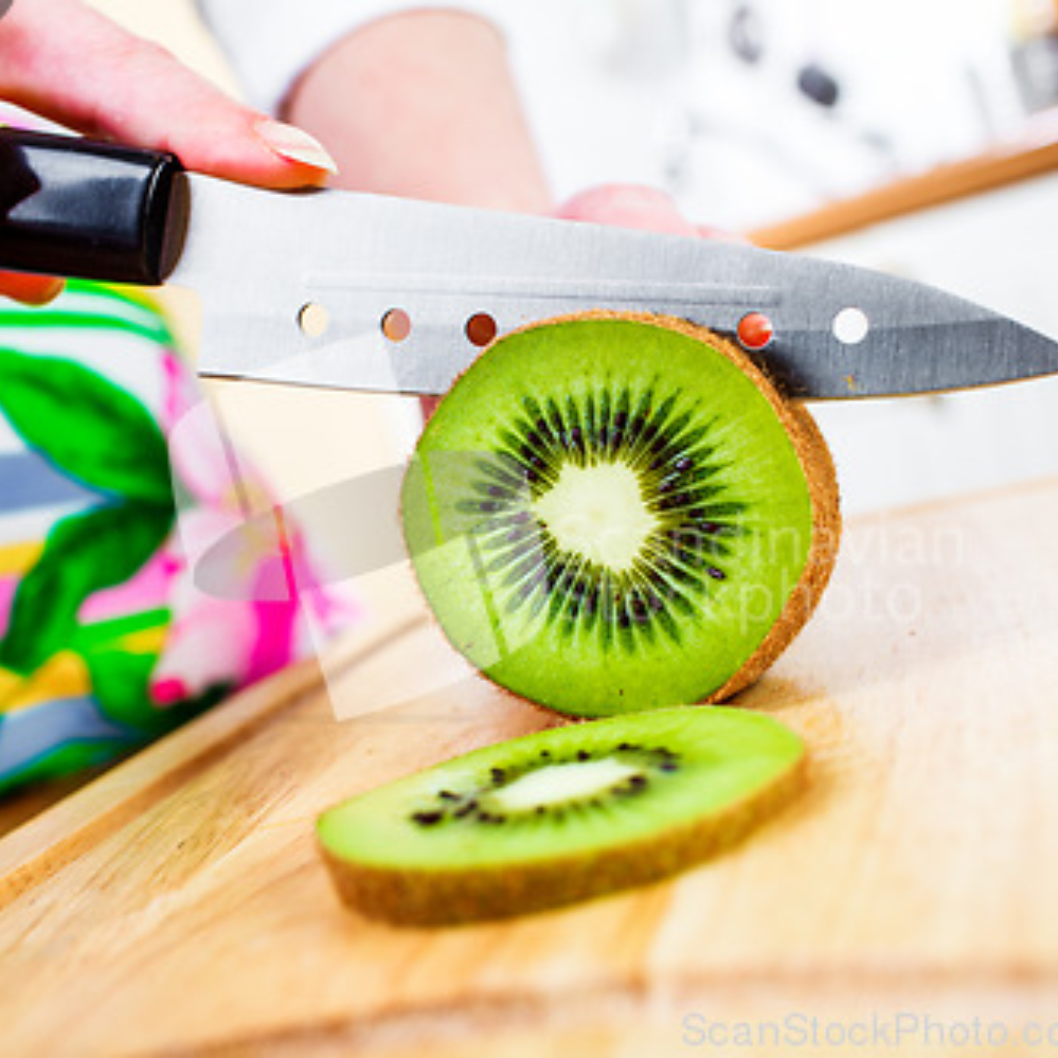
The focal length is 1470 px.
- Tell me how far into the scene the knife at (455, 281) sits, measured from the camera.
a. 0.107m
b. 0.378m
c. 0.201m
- c
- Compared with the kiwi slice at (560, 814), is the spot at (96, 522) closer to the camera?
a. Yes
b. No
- b
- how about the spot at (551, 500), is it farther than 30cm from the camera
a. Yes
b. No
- b
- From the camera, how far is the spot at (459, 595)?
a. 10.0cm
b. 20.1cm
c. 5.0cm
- b
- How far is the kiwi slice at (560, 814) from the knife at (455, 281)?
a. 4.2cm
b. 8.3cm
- b
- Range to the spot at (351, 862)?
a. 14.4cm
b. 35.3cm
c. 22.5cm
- a
